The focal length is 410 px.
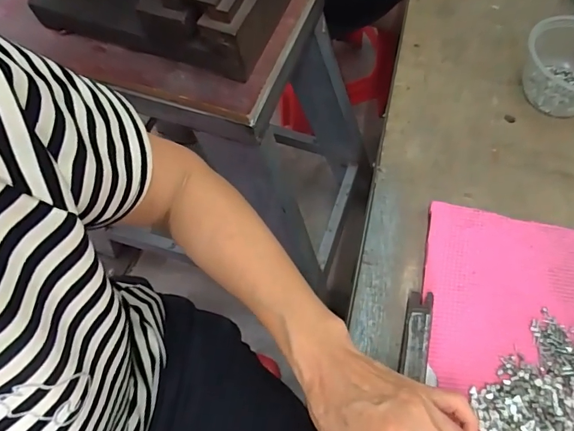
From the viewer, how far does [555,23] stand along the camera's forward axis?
420 mm

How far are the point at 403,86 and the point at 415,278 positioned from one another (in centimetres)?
23.1

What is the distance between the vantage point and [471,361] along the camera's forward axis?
0.327 metres

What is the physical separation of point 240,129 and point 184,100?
0.250 feet

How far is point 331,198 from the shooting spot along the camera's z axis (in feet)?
3.811

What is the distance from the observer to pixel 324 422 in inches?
11.00

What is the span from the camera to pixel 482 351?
1.079 feet

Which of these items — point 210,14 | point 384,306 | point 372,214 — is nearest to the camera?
point 384,306

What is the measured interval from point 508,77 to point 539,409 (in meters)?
0.365

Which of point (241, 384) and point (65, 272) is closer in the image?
point (65, 272)

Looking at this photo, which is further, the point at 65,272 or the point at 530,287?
the point at 530,287

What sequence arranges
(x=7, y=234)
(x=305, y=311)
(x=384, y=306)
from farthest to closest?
(x=384, y=306)
(x=305, y=311)
(x=7, y=234)

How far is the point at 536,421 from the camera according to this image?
297mm

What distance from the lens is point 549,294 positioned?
0.342 m

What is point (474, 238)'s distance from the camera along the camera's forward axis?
36.9 cm

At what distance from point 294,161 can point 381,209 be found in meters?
0.882

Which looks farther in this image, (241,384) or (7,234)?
(241,384)

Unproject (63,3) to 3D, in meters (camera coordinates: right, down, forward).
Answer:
(-0.276, -0.268, 0.552)

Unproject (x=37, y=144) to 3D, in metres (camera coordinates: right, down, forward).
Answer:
(-0.118, -0.035, 0.215)

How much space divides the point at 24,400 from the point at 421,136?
0.389 metres

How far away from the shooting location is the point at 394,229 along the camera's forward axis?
15.58 inches

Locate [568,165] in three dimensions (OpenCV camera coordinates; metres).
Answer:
(0.304, -0.054, 0.406)

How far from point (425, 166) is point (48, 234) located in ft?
1.081
